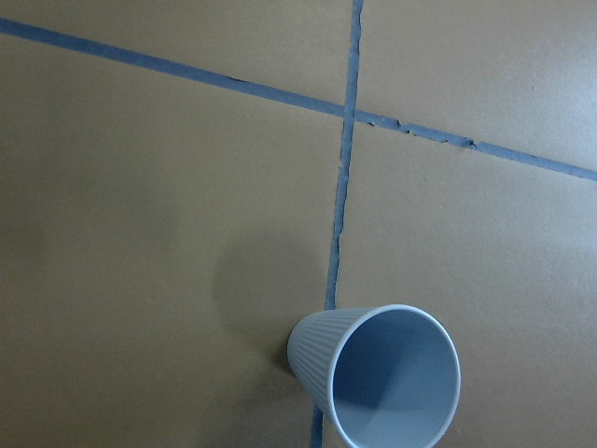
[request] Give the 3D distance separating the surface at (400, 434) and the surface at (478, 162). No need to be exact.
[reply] about 10 in
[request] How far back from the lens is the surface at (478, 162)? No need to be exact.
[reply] about 16 in
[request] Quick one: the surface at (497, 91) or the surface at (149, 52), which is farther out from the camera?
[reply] the surface at (497, 91)
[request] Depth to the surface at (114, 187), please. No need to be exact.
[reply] about 12 in
